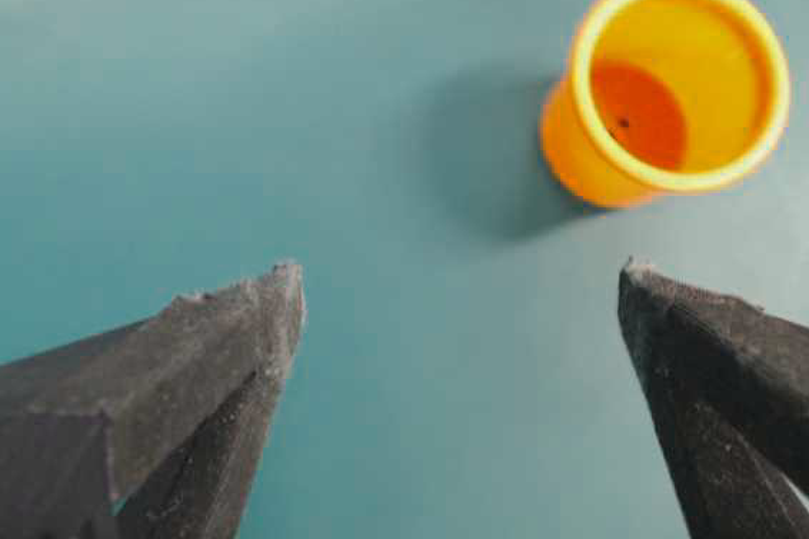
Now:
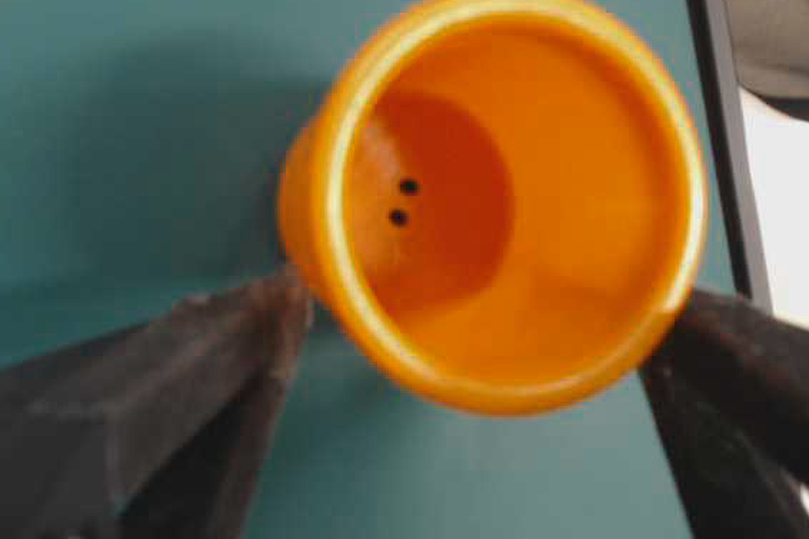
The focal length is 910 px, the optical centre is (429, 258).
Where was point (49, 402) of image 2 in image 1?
on the gripper
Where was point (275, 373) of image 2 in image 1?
on the gripper
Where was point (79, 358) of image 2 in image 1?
on the gripper
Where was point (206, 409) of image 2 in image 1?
on the gripper
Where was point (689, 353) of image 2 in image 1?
on the gripper
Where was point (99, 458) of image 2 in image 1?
on the gripper
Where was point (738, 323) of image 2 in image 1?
on the gripper
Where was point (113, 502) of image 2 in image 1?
on the gripper
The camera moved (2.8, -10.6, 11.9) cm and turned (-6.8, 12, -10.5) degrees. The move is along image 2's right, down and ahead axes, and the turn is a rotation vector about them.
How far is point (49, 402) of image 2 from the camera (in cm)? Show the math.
Same point in image 1: it moves with the camera, so can't triangulate
Depth by eye ≈ 9.7 cm
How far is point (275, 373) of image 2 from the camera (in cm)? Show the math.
Same point in image 1: it moves with the camera, so can't triangulate
Depth by eye ≈ 15.2 cm
